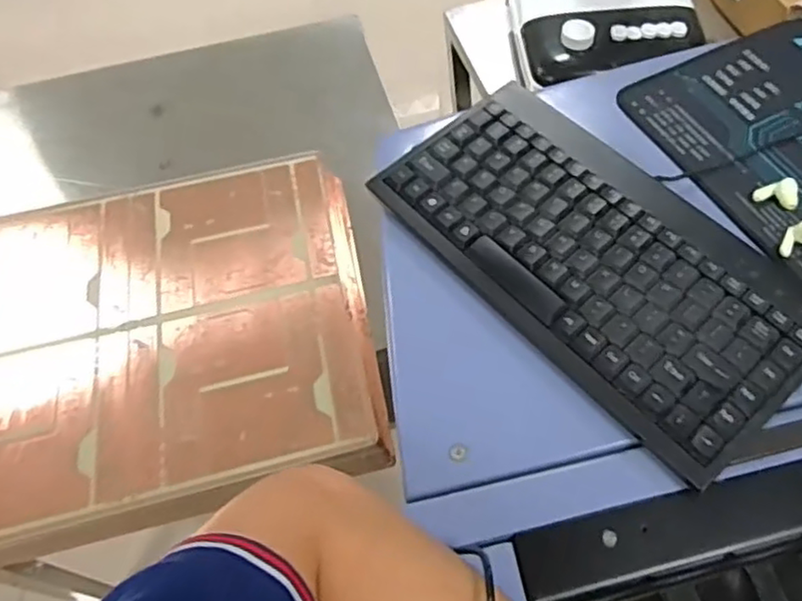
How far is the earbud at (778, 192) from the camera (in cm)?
47.0
